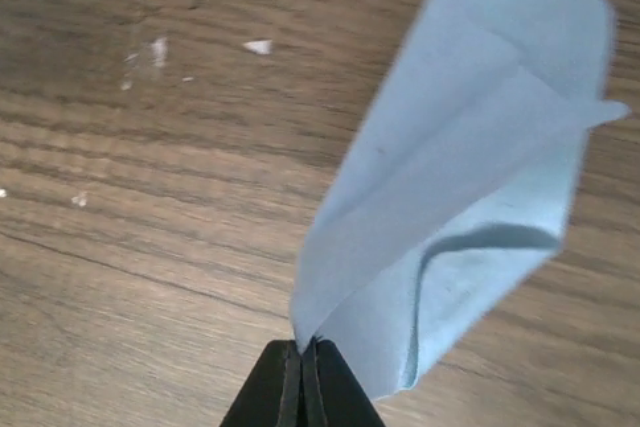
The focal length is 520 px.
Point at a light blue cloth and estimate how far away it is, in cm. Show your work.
Location: (444, 209)
Edges: (358, 132), (564, 235)
Span in the image = √((564 − 358)² + (235 − 132)²) = 230 px
True span ≈ 7.7 cm
Depth = focal length × true span / span in the image = 520 × 7.7 / 230 = 17.4 cm
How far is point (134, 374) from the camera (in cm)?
20.0
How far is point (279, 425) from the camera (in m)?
0.065
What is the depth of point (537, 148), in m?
0.168
